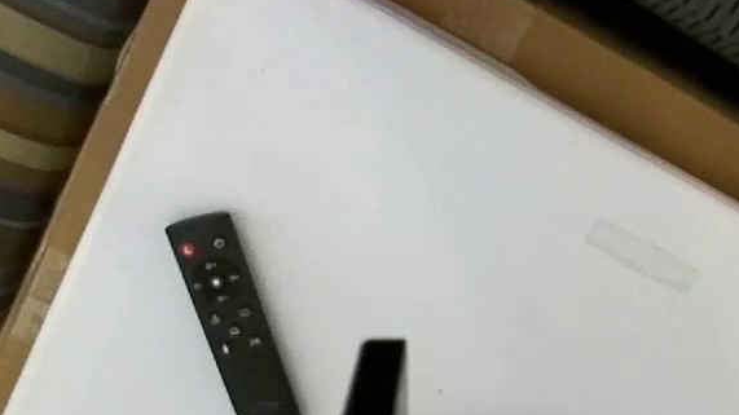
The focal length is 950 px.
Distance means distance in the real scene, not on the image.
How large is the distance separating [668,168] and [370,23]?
0.637ft

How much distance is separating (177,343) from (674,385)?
1.042ft

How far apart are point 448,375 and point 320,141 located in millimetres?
171

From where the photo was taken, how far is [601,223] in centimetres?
56.3

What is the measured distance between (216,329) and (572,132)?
9.54 inches

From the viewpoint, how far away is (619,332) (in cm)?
58.7

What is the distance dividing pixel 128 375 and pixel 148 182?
0.128 meters

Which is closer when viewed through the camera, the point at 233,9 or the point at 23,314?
the point at 233,9

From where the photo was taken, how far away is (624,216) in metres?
0.561

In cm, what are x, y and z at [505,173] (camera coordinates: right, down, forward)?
(8.0, -2.0, 55.6)

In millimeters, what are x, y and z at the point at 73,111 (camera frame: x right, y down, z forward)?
(-181, -58, 626)

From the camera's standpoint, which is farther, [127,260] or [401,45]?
[127,260]

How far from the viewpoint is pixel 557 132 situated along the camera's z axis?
547 millimetres

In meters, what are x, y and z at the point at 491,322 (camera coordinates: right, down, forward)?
(0.076, 0.072, 0.588)

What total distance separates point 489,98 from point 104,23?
23.7cm

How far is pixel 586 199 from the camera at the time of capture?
1.833 feet

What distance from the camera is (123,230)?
58.1cm

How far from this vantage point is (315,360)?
0.602m

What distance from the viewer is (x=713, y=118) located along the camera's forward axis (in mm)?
573

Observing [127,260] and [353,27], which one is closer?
[353,27]

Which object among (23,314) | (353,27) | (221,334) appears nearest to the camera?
(353,27)

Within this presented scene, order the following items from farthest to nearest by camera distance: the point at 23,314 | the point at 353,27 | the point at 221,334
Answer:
the point at 23,314
the point at 221,334
the point at 353,27

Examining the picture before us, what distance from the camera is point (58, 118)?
0.625 meters
